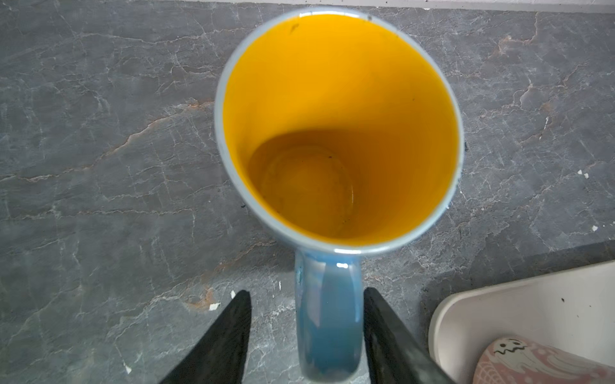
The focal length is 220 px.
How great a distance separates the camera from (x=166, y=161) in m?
0.174

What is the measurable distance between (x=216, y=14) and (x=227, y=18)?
12mm

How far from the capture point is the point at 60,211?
156 mm

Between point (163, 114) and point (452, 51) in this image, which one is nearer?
point (163, 114)

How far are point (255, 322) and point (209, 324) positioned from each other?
31 mm

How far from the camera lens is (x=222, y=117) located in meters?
0.065

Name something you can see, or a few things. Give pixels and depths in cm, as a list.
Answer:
- pink mug [532, 363]: 13.6 cm
- tray [532, 299]: 17.6 cm
- grey table [100, 133]: 17.4 cm

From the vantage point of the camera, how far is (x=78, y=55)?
19.1 cm

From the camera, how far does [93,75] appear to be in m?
0.187

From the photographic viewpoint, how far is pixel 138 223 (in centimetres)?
16.0

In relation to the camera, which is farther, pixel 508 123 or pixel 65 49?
pixel 508 123

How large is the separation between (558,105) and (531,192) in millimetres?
118

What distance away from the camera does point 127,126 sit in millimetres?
178

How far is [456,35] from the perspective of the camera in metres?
0.253

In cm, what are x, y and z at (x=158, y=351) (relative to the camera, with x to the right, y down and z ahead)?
(-9.7, 10.3, 14.0)

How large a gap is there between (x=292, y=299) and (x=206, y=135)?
14.2cm

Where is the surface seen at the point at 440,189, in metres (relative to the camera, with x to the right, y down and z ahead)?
(0.042, 0.002, 0.068)
